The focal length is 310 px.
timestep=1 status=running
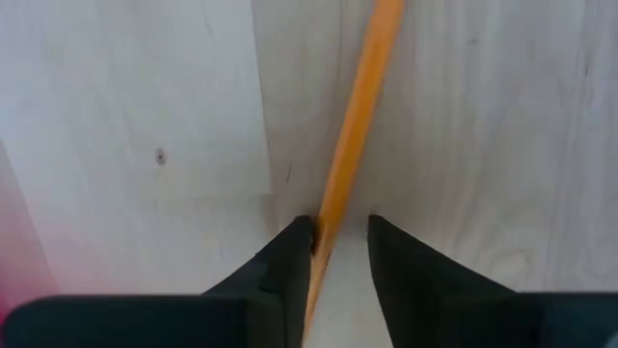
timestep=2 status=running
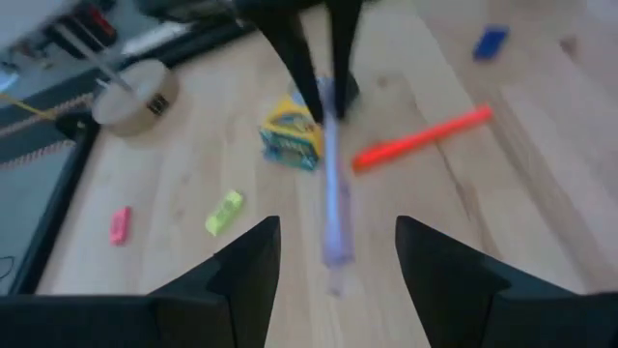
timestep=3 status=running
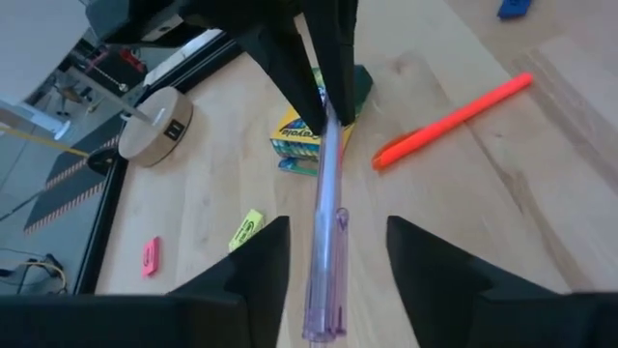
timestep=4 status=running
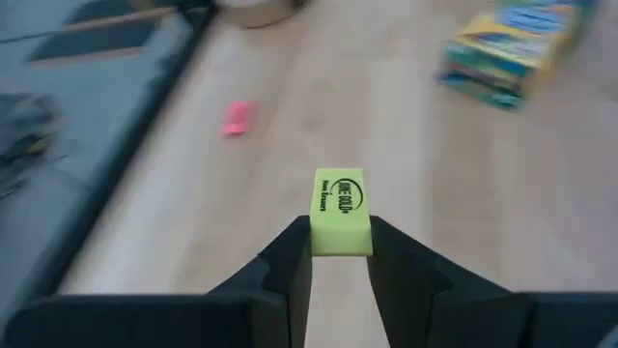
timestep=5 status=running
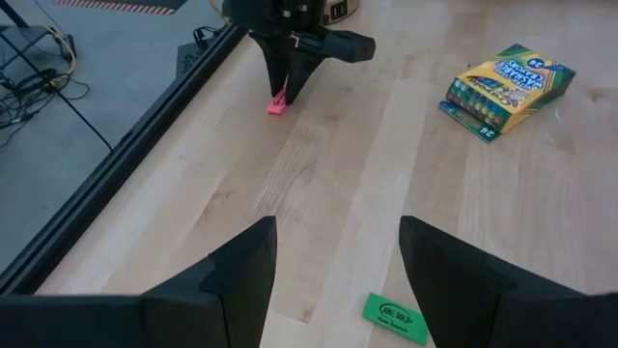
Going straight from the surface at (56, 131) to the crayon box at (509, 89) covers 88.5 inches.
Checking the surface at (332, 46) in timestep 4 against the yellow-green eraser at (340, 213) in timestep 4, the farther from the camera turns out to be the surface at (332, 46) in timestep 4.
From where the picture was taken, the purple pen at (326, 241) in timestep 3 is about 3.9 inches away.
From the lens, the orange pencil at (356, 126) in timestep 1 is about 3.7 inches away.
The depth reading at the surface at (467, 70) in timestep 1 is 3.5 inches.
